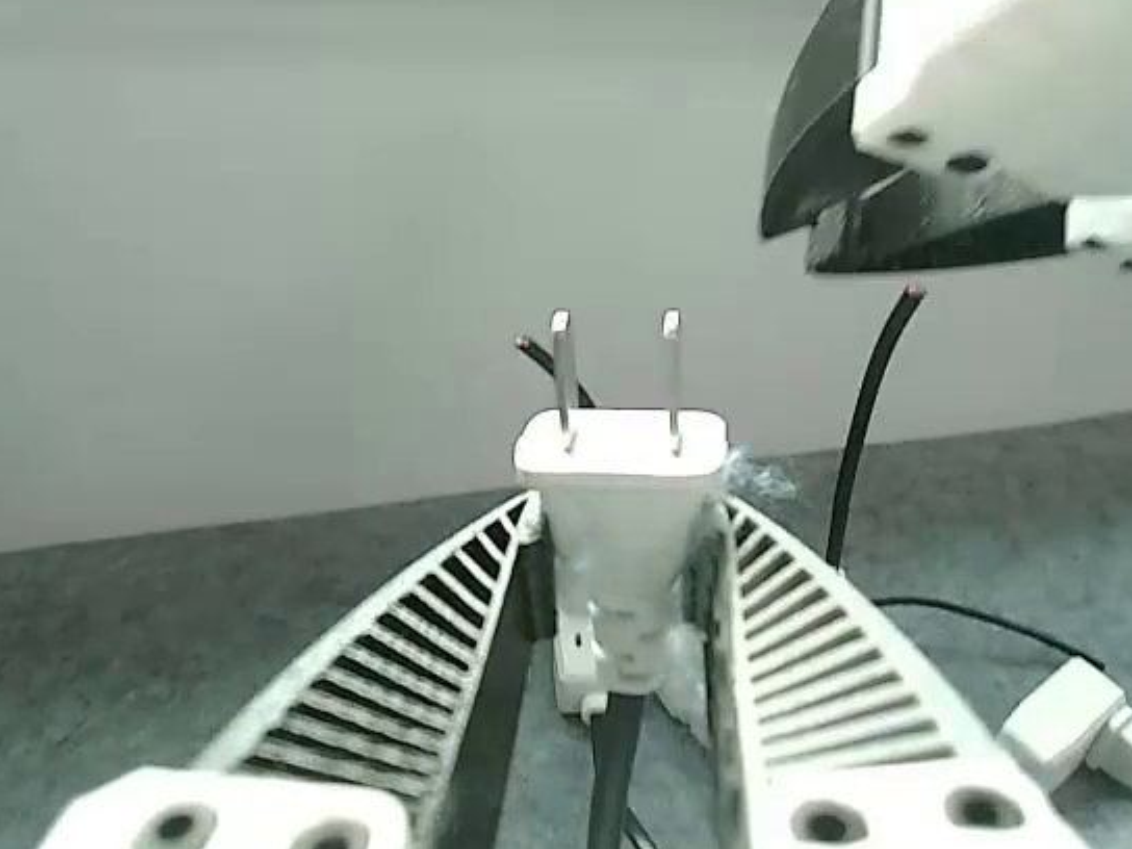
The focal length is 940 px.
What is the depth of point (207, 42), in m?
0.354
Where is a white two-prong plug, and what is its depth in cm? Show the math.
Position in the image: (627, 479)
Edges: (545, 514), (723, 481)
Apparent span = sqrt((723 - 545)**2 + (514 - 481)**2) = 181 px
True span ~ 2.4 cm
Distance from the camera = focal length * true span / apparent span = 940 * 2.4 / 181 = 12.5 cm
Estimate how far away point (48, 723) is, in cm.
32.4
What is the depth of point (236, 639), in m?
0.365
